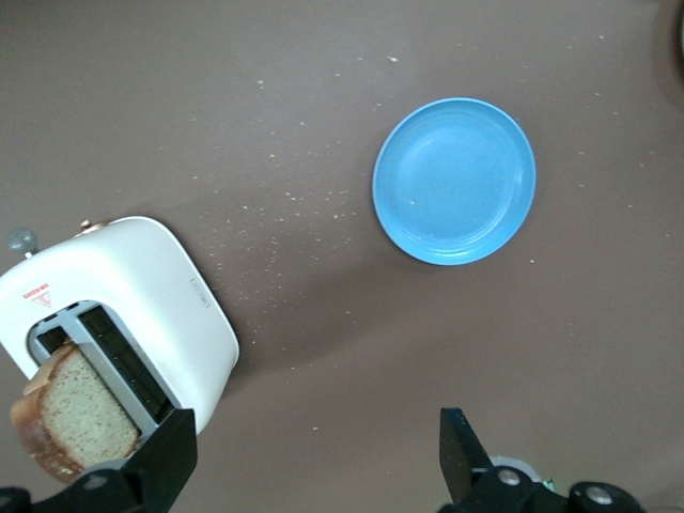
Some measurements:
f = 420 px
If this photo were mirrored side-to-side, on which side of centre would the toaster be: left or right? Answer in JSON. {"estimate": "right"}
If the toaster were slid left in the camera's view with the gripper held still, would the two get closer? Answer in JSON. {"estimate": "no"}
